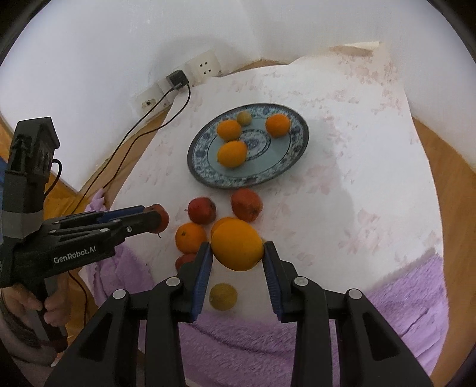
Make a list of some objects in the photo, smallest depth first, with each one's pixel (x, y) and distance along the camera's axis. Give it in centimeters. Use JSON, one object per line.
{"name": "yellow-green round fruit", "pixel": [223, 296], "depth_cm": 14.3}
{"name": "blue patterned plate", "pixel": [268, 157], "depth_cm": 23.0}
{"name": "yellow-green round fruit", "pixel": [244, 118], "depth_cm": 26.7}
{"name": "black power plug", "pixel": [178, 79], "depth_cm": 35.5}
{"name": "white power outlet", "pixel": [164, 84], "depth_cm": 39.8}
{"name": "white power outlet", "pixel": [142, 102], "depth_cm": 39.9}
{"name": "white power outlet", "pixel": [206, 64], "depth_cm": 41.3}

